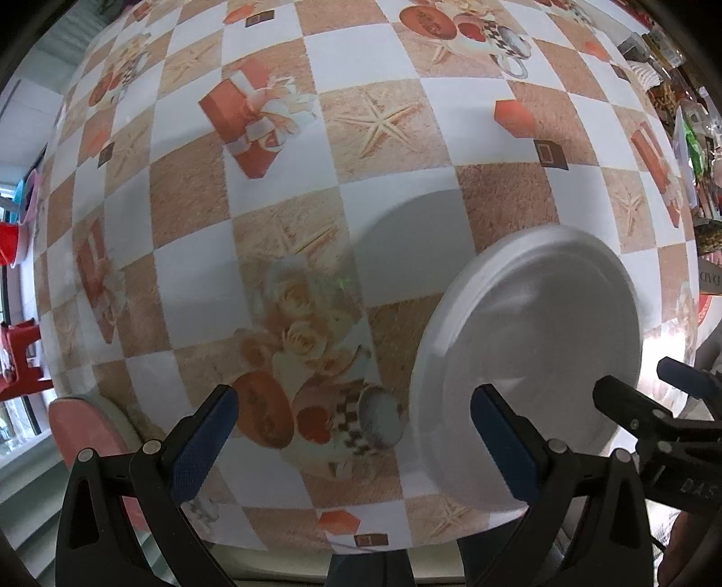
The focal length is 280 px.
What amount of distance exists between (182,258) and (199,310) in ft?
0.108

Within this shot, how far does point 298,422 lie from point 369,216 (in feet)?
0.380

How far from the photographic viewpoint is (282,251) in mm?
133

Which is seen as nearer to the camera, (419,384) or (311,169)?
(419,384)

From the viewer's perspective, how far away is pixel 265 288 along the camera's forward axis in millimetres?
136

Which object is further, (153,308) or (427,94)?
(153,308)

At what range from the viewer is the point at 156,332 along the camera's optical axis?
5.62 inches

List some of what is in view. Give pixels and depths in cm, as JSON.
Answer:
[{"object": "checkered tablecloth", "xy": [293, 203], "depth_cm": 13.0}, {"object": "white plate", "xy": [533, 361], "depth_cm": 12.9}]

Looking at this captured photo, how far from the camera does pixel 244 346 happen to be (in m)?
0.140

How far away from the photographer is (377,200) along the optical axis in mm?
128

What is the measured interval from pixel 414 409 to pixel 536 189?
0.134 metres

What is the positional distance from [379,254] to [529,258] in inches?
2.75

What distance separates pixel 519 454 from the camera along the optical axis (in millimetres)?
64

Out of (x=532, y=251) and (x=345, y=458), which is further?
(x=345, y=458)

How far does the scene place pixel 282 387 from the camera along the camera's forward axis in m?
0.141

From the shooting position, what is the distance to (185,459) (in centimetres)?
6.3

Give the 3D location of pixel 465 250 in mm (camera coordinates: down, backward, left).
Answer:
(-28, -128, -54)

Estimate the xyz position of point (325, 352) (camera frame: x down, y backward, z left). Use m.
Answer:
(0.023, -0.138, 0.015)
